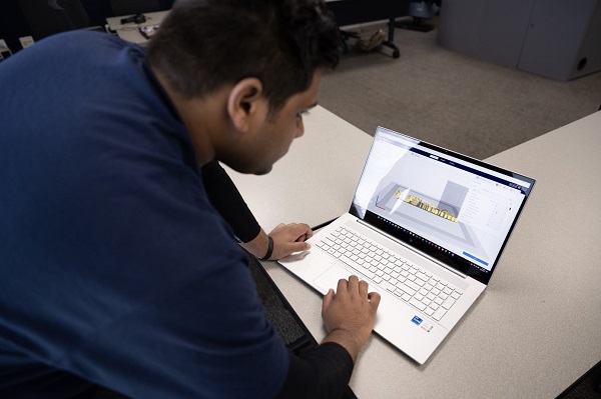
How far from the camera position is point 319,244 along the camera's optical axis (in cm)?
91

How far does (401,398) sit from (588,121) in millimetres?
1393

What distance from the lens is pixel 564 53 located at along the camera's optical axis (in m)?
3.33

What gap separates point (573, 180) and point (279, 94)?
3.36 feet

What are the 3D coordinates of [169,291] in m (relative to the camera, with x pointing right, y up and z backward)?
(-0.15, -0.11, -0.44)

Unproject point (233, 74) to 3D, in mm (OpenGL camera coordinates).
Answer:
(-93, 175, -535)

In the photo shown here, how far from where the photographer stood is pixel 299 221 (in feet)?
3.35

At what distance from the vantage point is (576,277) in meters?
0.84

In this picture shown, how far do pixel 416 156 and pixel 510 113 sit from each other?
8.58ft

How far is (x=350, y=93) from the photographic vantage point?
135 inches

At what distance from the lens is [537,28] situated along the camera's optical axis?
11.2 ft

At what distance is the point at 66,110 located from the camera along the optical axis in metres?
0.47

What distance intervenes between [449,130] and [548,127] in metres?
0.71

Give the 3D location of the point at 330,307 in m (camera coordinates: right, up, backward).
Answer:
(0.06, -0.21, -0.75)

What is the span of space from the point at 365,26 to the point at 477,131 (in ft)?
10.4

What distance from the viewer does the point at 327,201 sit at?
42.9 inches

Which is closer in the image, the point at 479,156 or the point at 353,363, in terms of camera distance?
the point at 353,363

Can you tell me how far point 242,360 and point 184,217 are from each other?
0.19m

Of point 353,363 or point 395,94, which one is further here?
point 395,94

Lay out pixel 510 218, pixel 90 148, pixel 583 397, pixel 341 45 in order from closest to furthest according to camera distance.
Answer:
pixel 90 148
pixel 341 45
pixel 510 218
pixel 583 397

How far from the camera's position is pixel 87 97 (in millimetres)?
480

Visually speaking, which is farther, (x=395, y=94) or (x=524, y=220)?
(x=395, y=94)

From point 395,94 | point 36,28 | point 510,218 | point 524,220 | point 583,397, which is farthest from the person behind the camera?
point 395,94
